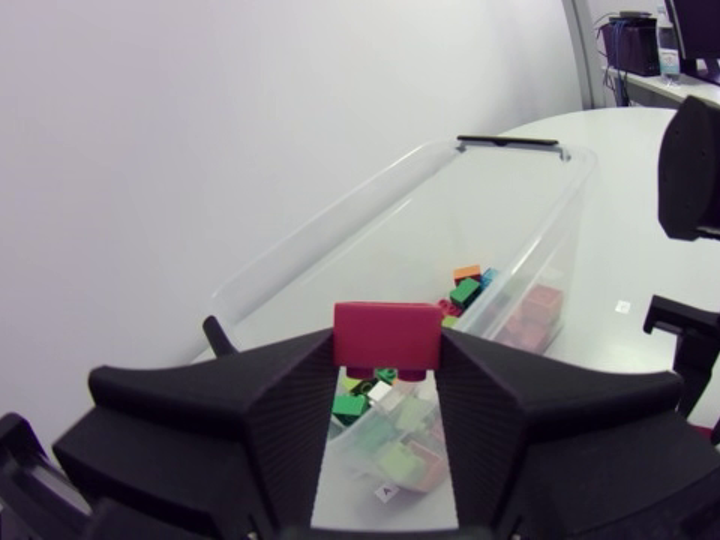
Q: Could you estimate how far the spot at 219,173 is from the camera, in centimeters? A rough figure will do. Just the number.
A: 46
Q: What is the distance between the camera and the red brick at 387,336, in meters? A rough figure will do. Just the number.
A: 0.10
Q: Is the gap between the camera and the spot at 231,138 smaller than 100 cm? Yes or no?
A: Yes.
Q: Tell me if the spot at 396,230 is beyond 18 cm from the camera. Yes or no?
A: Yes.
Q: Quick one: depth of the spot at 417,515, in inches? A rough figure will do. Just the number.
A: 9
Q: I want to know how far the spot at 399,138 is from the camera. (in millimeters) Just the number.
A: 637
